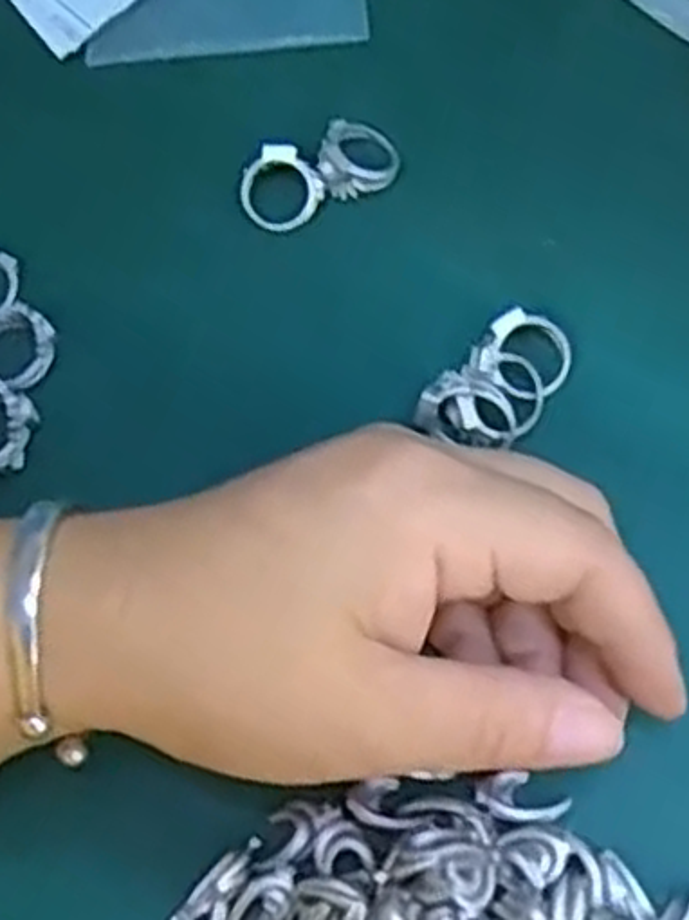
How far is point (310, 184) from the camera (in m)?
0.317
